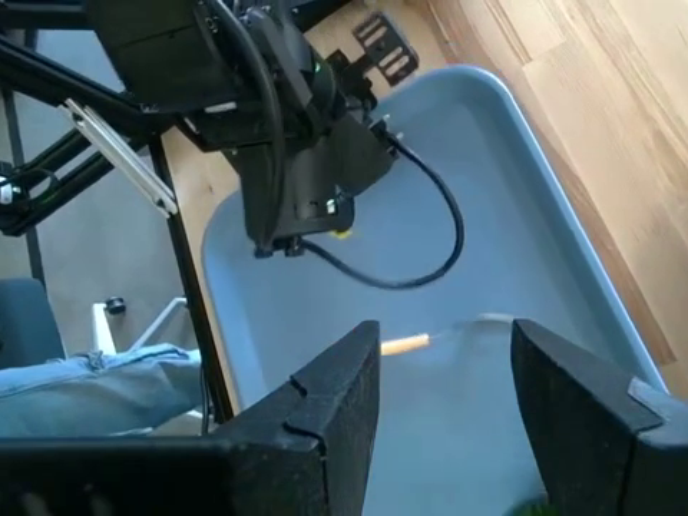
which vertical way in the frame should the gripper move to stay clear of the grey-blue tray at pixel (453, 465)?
Up.
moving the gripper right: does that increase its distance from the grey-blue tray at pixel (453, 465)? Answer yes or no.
No.
